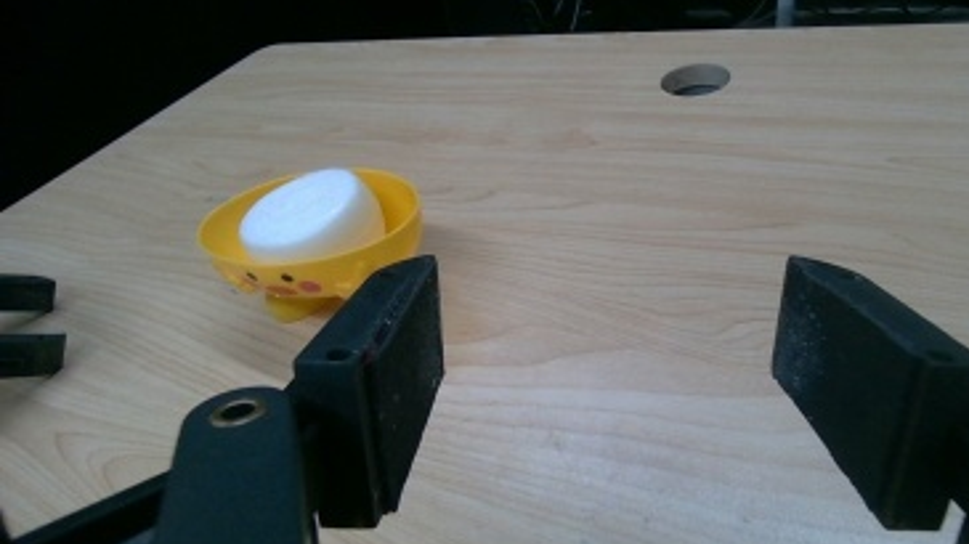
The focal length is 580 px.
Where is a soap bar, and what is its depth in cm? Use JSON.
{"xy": [314, 218], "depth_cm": 26.9}
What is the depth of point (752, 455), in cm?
21.0
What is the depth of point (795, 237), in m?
0.285
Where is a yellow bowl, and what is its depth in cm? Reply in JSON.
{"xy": [298, 282], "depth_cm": 26.6}
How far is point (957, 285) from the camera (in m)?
0.246
